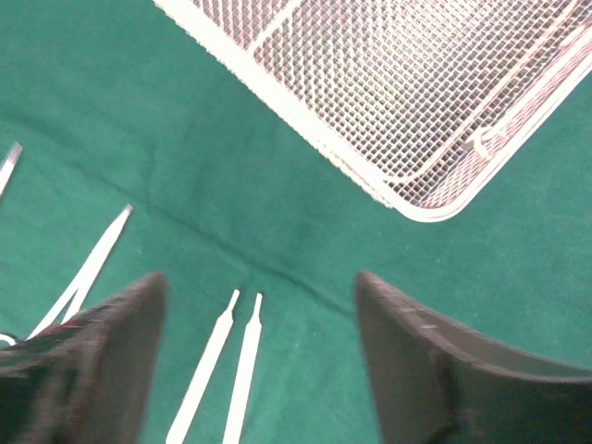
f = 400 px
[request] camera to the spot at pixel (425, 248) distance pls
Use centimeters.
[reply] 29.7 centimeters
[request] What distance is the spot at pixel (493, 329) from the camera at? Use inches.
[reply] 11.7 inches
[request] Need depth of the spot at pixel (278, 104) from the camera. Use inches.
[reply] 10.9 inches
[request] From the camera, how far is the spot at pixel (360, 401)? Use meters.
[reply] 0.292 meters
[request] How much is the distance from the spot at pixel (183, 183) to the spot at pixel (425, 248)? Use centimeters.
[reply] 18.2 centimeters
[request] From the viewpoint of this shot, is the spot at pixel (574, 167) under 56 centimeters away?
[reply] yes
